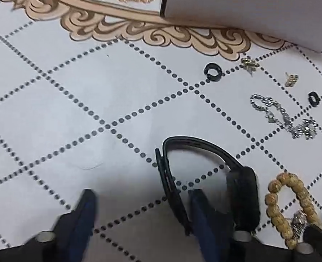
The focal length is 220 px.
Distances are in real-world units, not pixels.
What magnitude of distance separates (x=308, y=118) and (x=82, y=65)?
189 mm

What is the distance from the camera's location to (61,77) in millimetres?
140

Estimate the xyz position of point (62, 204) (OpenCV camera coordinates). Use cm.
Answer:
(-6.2, 4.6, 12.5)

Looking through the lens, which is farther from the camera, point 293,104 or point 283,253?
point 293,104

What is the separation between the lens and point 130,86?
0.476 ft

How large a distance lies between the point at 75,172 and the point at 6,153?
5.4 cm

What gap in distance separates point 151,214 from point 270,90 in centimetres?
12.9

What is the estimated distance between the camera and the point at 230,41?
6.46 inches

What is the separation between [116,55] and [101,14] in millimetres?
42

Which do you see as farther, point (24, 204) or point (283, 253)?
point (24, 204)

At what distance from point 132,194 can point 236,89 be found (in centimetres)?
10.4

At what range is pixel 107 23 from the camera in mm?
153

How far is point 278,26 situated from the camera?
0.158m

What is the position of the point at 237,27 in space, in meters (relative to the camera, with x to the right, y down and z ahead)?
(0.067, -0.088, 0.168)

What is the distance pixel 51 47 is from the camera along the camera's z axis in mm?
143

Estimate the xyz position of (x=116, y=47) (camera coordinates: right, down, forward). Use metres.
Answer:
(-0.031, -0.061, 0.150)

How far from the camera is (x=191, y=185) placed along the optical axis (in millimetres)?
138

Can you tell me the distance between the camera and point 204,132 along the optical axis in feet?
0.479

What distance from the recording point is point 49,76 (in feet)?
0.456

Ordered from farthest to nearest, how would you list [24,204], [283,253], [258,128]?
[258,128] → [24,204] → [283,253]

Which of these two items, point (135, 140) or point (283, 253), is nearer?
point (283, 253)

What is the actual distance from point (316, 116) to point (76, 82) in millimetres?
200

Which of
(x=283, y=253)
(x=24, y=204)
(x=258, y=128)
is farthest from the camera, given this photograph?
(x=258, y=128)
